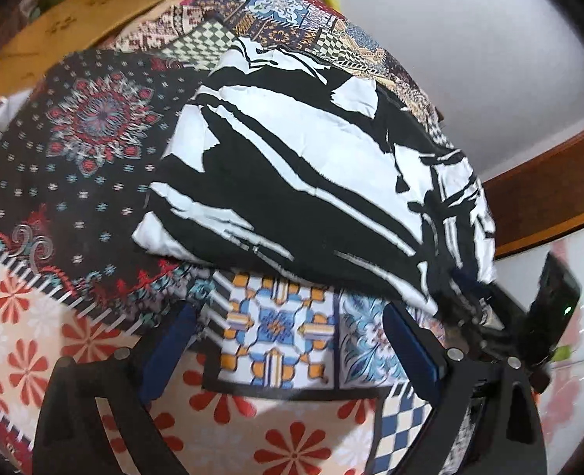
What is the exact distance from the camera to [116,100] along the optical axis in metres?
0.135

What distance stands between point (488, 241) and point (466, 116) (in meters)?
1.712

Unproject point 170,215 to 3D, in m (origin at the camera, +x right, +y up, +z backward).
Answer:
(-0.064, 0.012, -0.115)

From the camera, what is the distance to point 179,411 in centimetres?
7.7

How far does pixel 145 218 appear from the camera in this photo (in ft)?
0.363

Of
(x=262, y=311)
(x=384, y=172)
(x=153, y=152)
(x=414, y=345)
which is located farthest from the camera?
(x=384, y=172)

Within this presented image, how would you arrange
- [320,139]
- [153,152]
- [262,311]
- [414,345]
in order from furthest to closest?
[320,139]
[153,152]
[262,311]
[414,345]

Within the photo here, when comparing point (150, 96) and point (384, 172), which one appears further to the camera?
point (384, 172)

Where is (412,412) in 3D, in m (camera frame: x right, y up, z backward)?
(0.078, -0.111, -0.108)

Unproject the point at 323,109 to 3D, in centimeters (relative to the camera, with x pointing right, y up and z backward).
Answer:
(2.9, 11.6, -19.5)

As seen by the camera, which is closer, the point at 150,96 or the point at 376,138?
the point at 150,96

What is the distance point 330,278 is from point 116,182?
15.5cm

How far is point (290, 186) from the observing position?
158 millimetres

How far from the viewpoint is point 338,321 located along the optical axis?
13.0cm

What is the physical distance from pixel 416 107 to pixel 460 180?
7.11 inches

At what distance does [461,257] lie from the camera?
263 millimetres

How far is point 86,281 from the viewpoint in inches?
3.85

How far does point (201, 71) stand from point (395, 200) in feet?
0.792

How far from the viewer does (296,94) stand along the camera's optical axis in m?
0.185

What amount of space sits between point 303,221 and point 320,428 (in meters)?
0.116

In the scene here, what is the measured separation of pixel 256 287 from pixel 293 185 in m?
0.074

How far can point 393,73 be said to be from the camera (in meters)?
0.511

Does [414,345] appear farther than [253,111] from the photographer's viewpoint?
No
